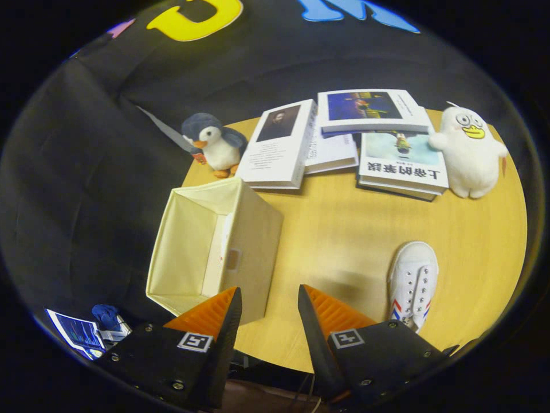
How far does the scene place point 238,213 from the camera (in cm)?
25.9

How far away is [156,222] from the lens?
2.987 feet

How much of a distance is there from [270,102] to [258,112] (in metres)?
0.08

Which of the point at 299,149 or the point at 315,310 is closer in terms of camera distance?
the point at 315,310

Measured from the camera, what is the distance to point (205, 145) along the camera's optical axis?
426 mm

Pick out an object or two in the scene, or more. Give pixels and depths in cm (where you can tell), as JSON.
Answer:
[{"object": "storage box", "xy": [217, 246], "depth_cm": 45.4}, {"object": "white shoe", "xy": [413, 284], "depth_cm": 20.3}, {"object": "grey-and-white penguin plush", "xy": [212, 143], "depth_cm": 43.1}, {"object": "tabletop", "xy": [343, 241], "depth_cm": 33.2}, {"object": "computer monitor", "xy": [75, 331]}, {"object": "white book", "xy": [279, 144], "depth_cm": 39.8}]

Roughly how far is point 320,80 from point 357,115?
0.28 m

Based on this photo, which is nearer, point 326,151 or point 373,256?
point 373,256

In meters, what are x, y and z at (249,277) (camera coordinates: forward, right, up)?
(0.286, -0.041, -0.133)

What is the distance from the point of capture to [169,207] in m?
0.36

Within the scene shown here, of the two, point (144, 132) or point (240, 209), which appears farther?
point (144, 132)

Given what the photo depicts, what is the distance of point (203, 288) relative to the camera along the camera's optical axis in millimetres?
417

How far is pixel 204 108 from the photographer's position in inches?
27.39

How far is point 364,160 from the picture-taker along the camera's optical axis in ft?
1.00

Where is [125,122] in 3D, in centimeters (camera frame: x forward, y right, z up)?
(67.2, -80.3, 53.9)

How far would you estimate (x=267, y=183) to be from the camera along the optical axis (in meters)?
0.38

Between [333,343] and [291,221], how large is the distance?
339mm

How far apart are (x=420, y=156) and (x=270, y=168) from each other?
0.30m
